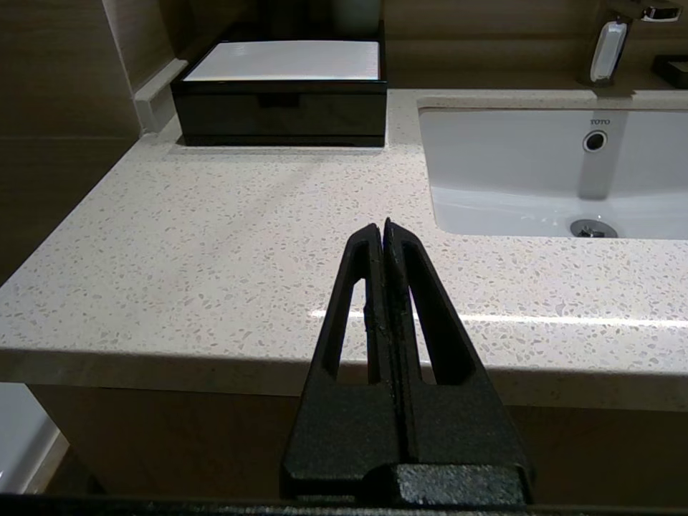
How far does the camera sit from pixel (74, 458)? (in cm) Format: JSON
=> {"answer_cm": 50.0}
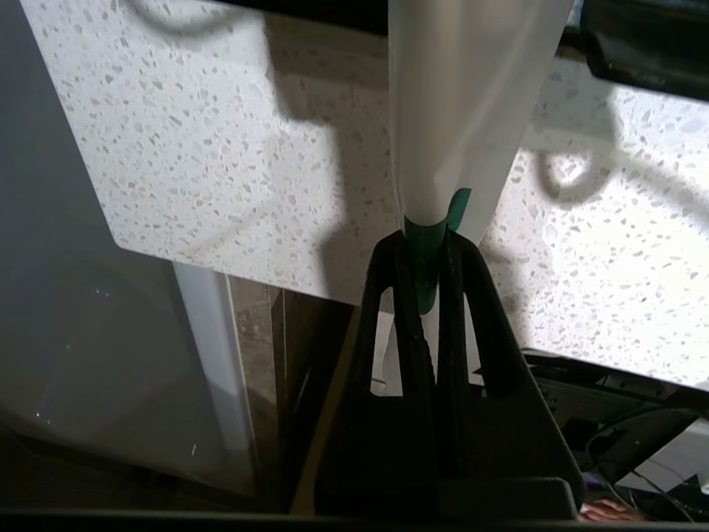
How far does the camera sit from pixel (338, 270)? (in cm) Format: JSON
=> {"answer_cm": 25.0}
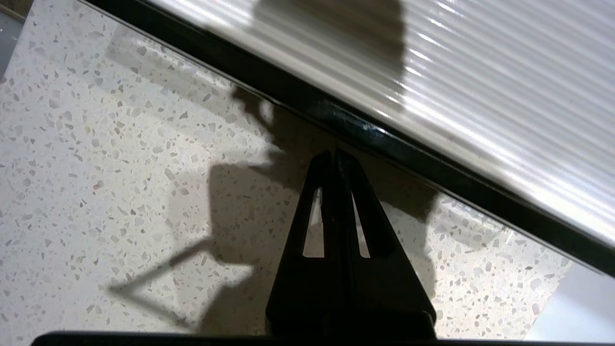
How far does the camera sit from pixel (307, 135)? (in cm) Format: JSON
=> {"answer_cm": 16.4}
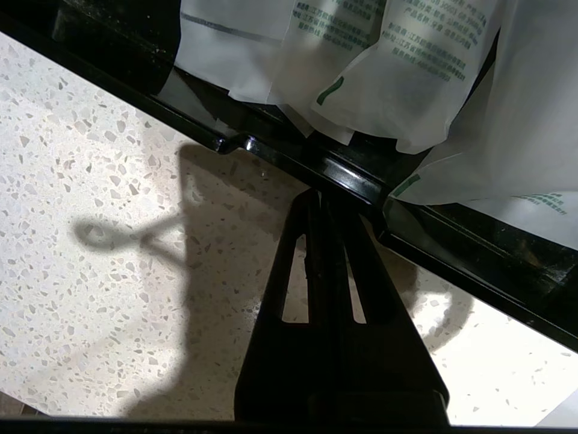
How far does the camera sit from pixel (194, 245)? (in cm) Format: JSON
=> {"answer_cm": 17.1}
